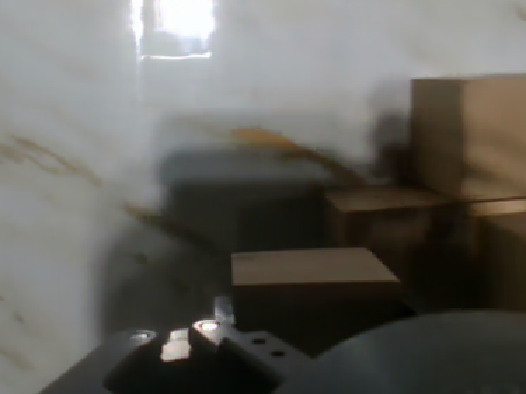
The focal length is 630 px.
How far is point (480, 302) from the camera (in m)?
0.305
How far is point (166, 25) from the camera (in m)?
0.344
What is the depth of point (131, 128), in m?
0.351
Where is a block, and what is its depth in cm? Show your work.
Location: (495, 122)
Edge pixels: (496, 76), (499, 198)
Apparent size = √((499 - 496)² + (198 - 76)²) = 122 px
Physical size ≈ 5.7 cm
Depth = focal length × physical size / apparent size = 630 × 5.7 / 122 = 29.4 cm
